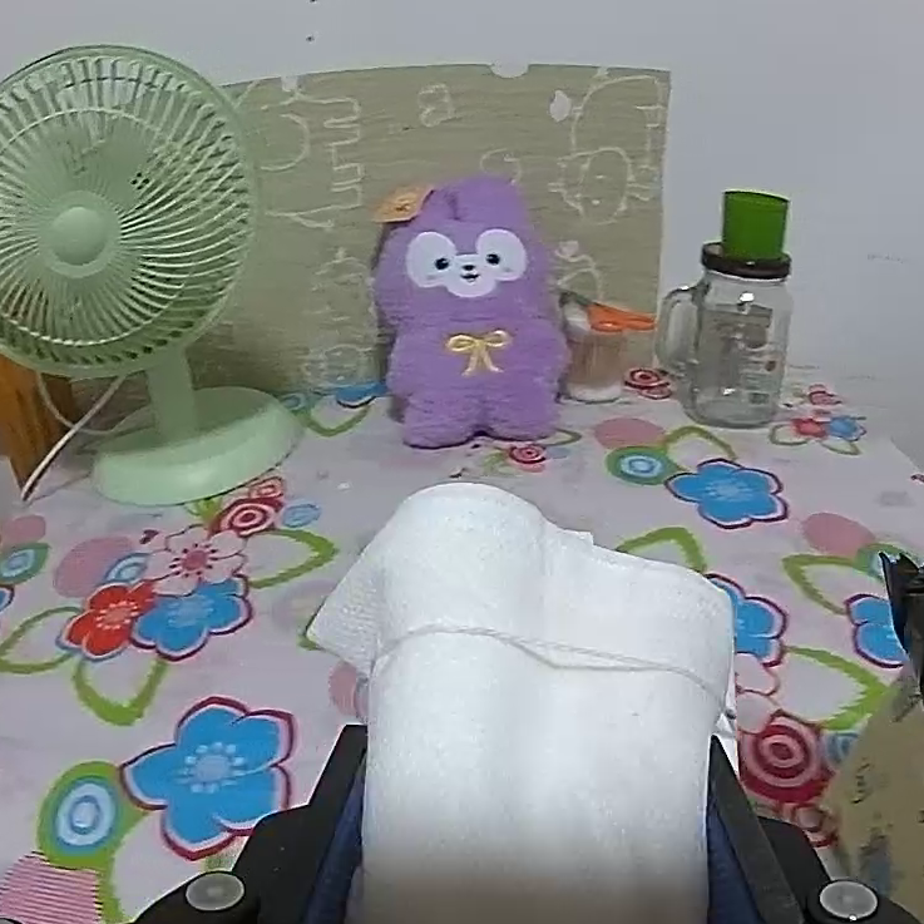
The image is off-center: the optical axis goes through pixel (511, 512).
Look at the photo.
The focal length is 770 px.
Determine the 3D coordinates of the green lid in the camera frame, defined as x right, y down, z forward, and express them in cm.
17.3, -24.1, 52.6

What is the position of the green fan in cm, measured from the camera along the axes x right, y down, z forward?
-24.9, -17.1, 37.1

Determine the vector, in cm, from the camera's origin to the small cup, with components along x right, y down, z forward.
6.2, -15.9, 62.7

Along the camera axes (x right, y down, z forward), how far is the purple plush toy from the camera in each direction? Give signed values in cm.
-3.7, -17.3, 55.2

